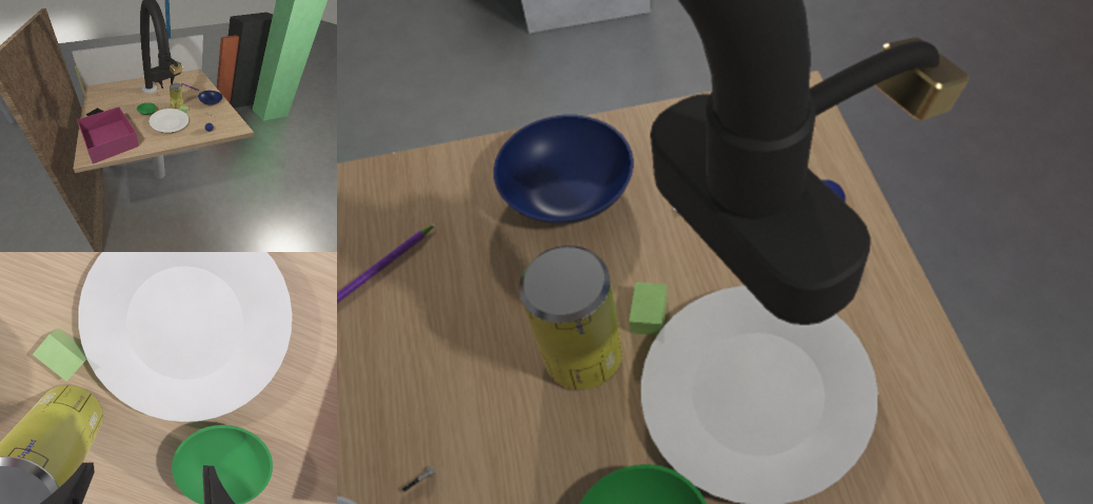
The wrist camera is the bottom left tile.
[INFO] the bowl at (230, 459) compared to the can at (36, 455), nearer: the can
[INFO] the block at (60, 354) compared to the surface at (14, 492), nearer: the surface at (14, 492)
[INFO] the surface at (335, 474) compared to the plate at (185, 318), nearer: the plate at (185, 318)
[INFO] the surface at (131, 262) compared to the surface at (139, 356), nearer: the surface at (131, 262)
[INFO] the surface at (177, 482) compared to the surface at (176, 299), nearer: the surface at (176, 299)
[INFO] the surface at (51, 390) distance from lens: 13 inches
